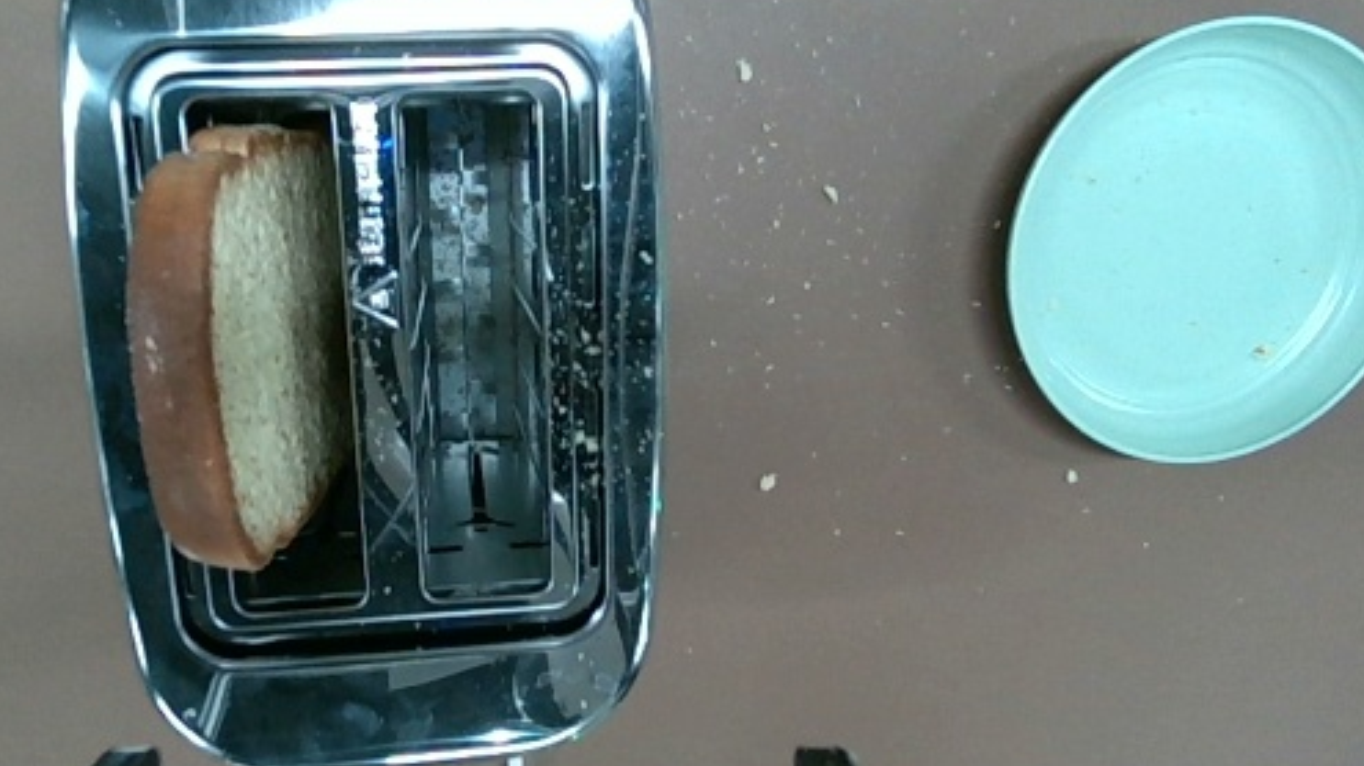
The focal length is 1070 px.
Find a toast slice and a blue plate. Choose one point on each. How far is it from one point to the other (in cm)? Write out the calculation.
Toast slice: at (238, 265), depth ≈ 24.7 cm
Blue plate: at (1216, 230), depth ≈ 48.5 cm
Offset in the image plane ≈ 38.0 cm
Depth offset = 48.5 − 24.7 = 23.8 cm
Distance = √(offset in the image plane² + depth offset²) = √(38.0² + 23.8²) = 44.8 cm
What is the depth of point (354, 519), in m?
0.298
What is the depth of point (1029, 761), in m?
0.546
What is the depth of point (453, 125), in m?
0.279
